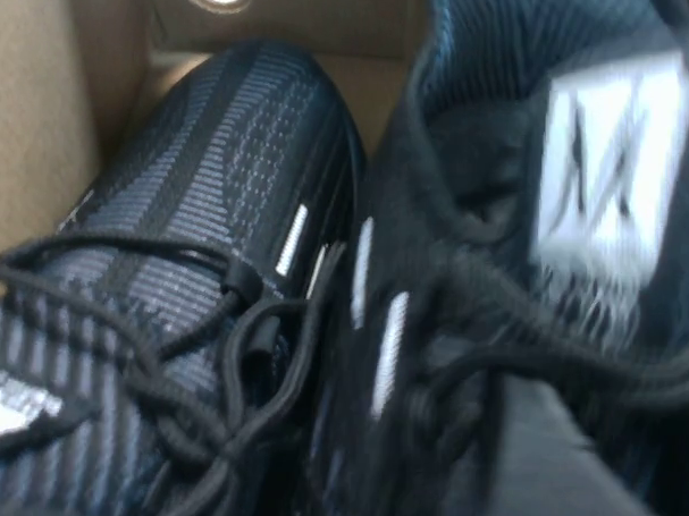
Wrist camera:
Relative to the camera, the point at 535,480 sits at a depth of 79 millimeters.
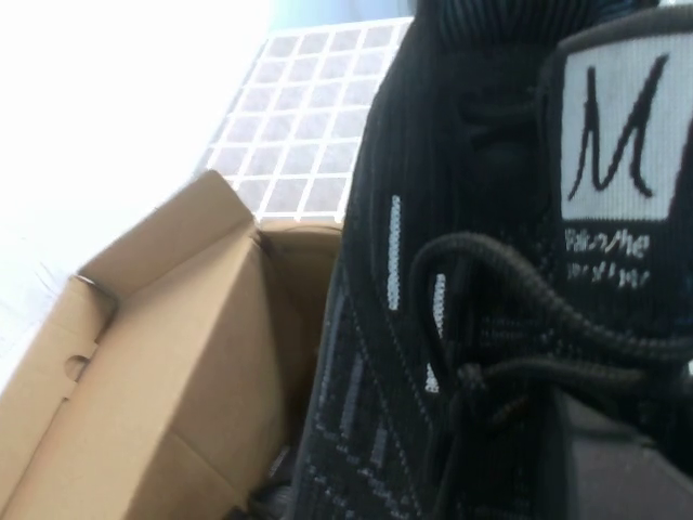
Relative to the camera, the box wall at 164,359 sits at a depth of 380 millimeters.
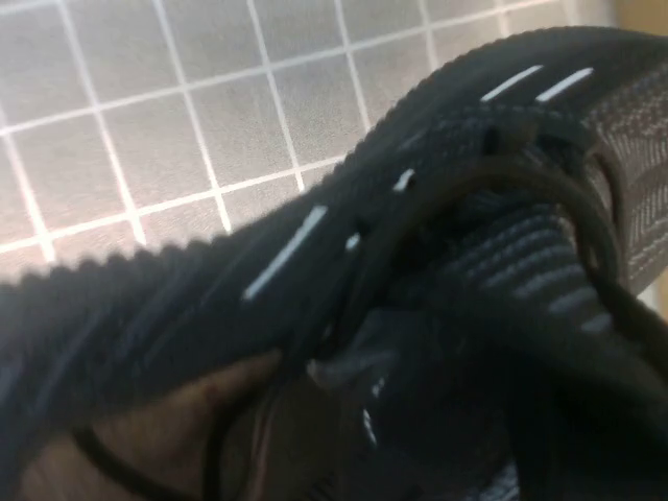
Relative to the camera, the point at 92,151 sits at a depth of 277 millimeters.
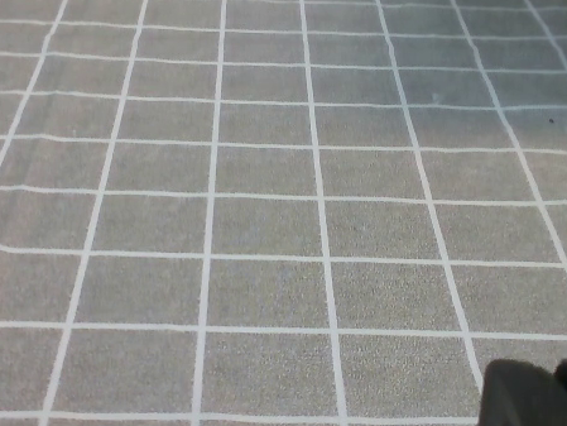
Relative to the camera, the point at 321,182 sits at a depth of 346 millimeters.
